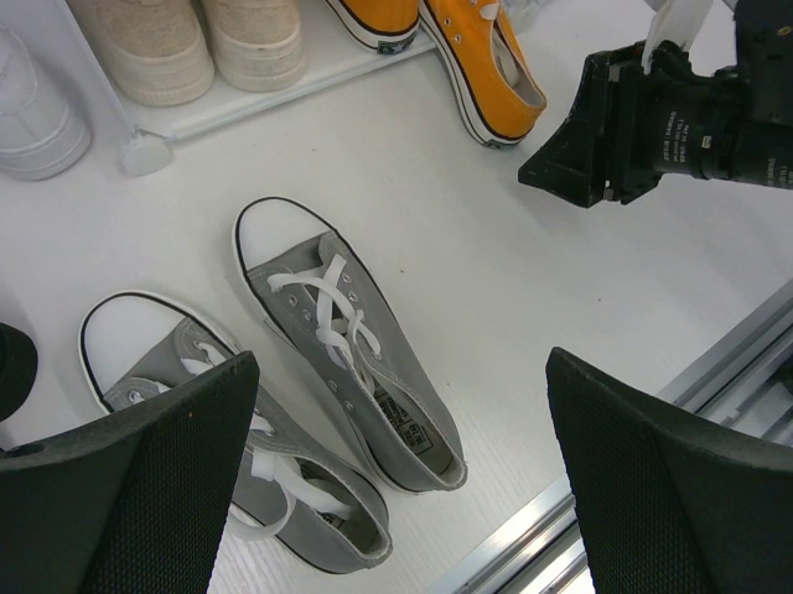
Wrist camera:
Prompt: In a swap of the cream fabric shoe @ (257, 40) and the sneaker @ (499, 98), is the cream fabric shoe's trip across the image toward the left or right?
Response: right

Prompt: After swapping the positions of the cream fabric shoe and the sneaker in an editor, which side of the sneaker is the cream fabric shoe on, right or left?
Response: right

